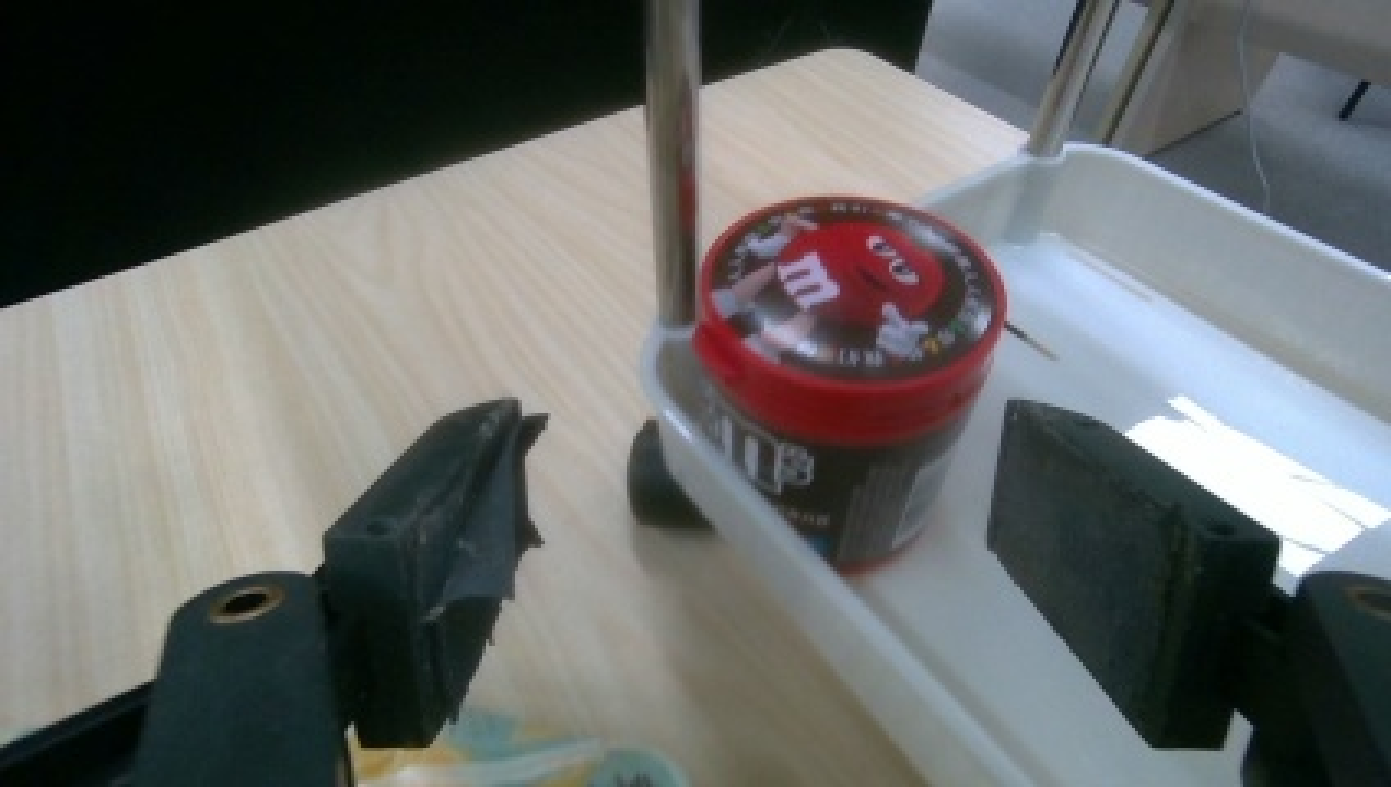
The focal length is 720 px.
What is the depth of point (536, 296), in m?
0.320
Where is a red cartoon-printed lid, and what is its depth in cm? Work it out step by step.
Position in the image: (851, 290)
Edges: (703, 318), (1002, 318)
Apparent size = 1002 - 703 = 299 px
Physical size ~ 6.0 cm
Depth = focal length * physical size / apparent size = 720 * 6.0 / 299 = 14.4 cm
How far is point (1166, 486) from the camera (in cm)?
7.2
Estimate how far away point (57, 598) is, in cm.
22.7
